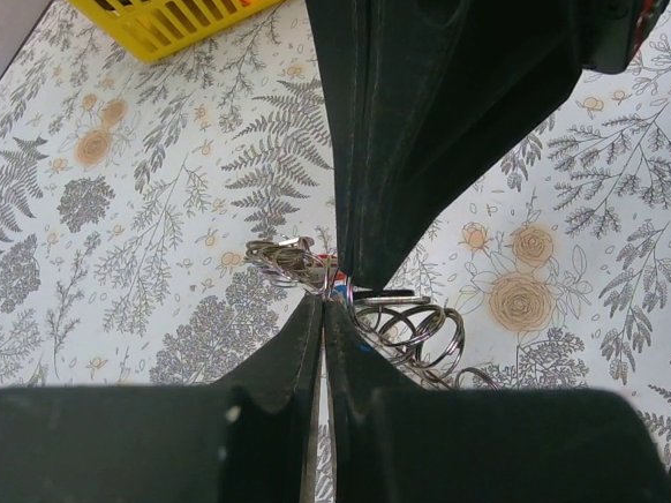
Operator: Let me know the depth of point (341,125). (in centimetres)
Robot: Depth: 10.7 centimeters.
Operator: Which is nearer in depth, point (40,303) or point (447,24)?
Robot: Point (447,24) is nearer.
Operator: Point (130,178): less than 95 centimeters from camera?
Robot: Yes
